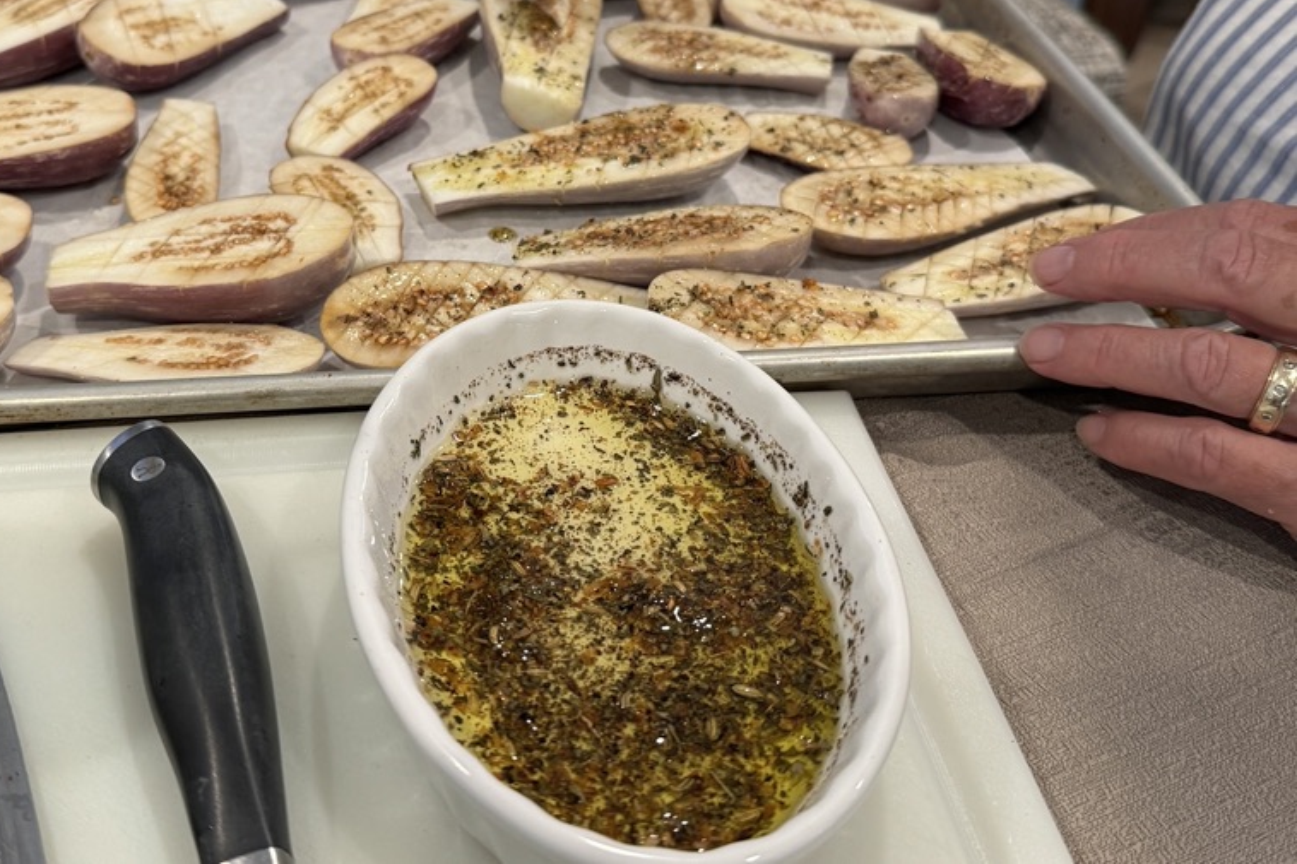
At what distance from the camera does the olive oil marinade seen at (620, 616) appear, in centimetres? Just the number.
45.0
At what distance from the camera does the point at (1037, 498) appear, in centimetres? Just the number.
53.7
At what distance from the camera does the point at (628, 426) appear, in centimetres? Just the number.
49.0
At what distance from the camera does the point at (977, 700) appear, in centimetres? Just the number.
47.8
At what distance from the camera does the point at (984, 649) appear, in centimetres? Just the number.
49.6
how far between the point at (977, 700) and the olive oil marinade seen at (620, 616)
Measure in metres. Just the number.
0.114
